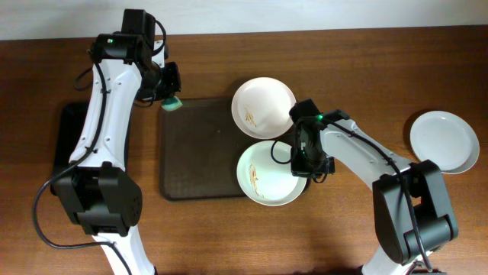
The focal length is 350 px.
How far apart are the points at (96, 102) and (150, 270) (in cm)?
35.2
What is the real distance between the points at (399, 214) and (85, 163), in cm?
42.9
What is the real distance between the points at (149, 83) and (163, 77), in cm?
4.2
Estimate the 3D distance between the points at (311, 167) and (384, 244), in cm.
30.0
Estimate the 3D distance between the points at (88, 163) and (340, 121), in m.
0.42
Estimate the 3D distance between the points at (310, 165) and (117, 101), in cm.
44.4
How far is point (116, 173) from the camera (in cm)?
46.6
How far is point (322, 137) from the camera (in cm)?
64.0
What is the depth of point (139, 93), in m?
0.74
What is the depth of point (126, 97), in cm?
54.1
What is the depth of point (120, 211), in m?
0.50
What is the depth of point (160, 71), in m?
0.70
